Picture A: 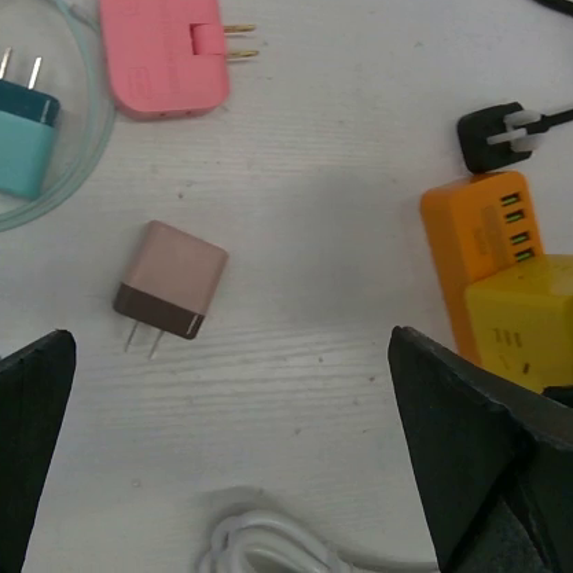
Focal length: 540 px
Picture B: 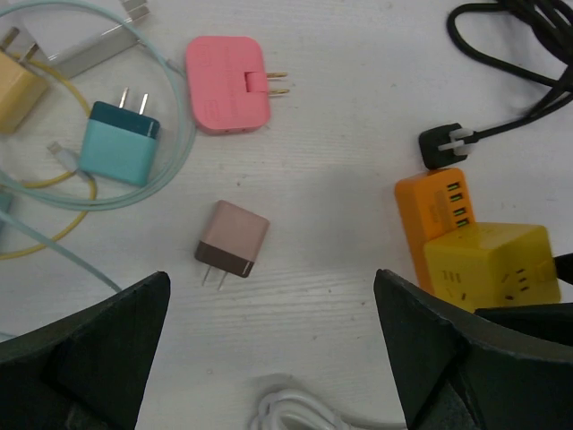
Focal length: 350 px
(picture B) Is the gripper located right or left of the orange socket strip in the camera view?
left
